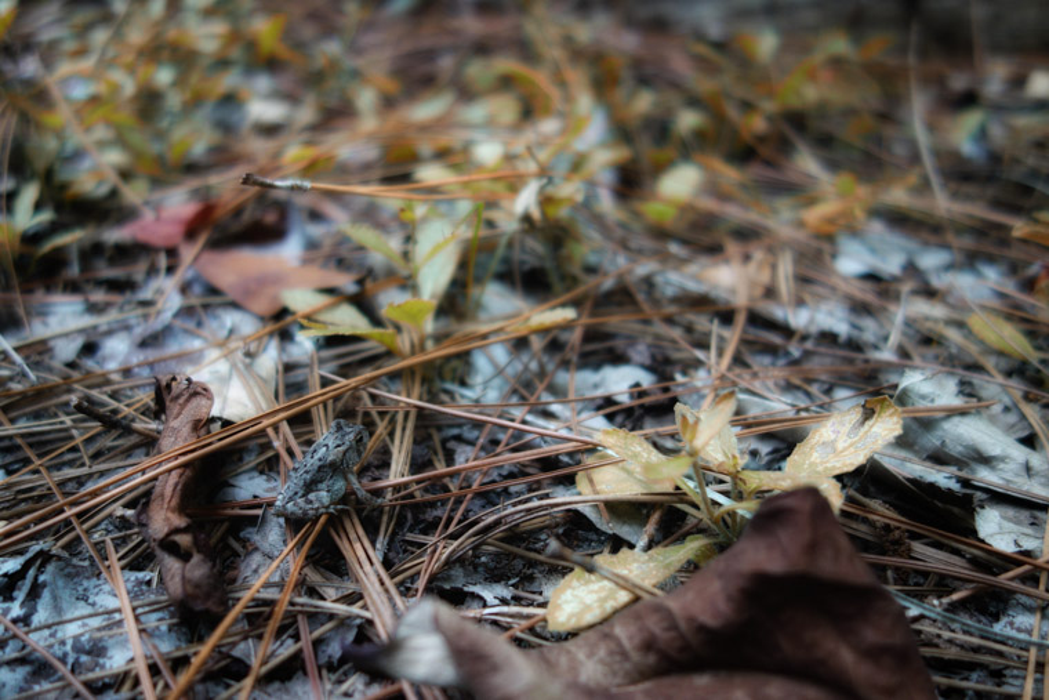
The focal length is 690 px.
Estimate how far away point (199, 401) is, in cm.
14.9
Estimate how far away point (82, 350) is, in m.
0.179
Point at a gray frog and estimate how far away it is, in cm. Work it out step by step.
Location: (326, 474)
Opposite edges: (290, 517), (365, 428)
Apparent size = sqrt((365 - 290)**2 + (517 - 428)**2) = 116 px
Actual size ~ 2.3 cm
Depth = focal length * actual size / apparent size = 690 * 2.3 / 116 = 13.7 cm
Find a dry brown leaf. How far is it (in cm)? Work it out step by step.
Location: (262, 278)
Opposite edges: (196, 269), (358, 278)
Apparent size = sqrt((358 - 196)**2 + (278 - 269)**2) = 162 px
Actual size ~ 4.5 cm
Depth = focal length * actual size / apparent size = 690 * 4.5 / 162 = 19.2 cm
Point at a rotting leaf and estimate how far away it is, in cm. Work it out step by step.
Location: (174, 504)
Opposite edges: (174, 374), (188, 612)
Apparent size = sqrt((188 - 174)**2 + (612 - 374)**2) = 238 px
Actual size ~ 4.4 cm
Depth = focal length * actual size / apparent size = 690 * 4.4 / 238 = 12.8 cm
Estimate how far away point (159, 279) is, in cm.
20.0
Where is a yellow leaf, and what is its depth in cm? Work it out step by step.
Location: (608, 595)
Opposite edges: (547, 617), (708, 540)
Apparent size = sqrt((708 - 547)**2 + (617 - 540)**2) = 178 px
Actual size ~ 3.1 cm
Depth = focal length * actual size / apparent size = 690 * 3.1 / 178 = 12.0 cm
